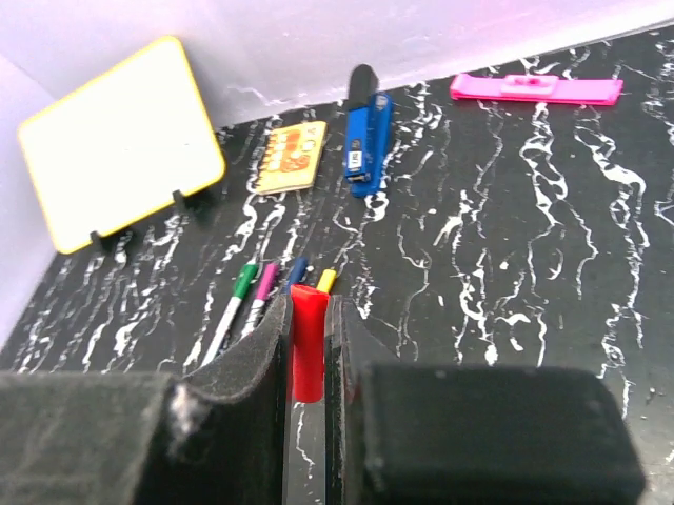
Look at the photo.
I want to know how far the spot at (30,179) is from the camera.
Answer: 0.671 m
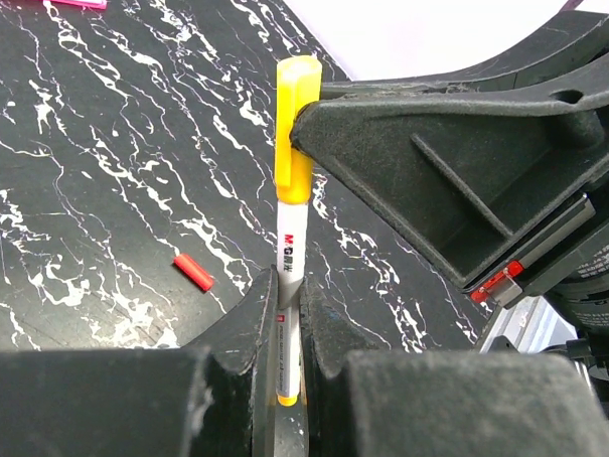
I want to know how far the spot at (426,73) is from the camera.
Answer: 0.632 m
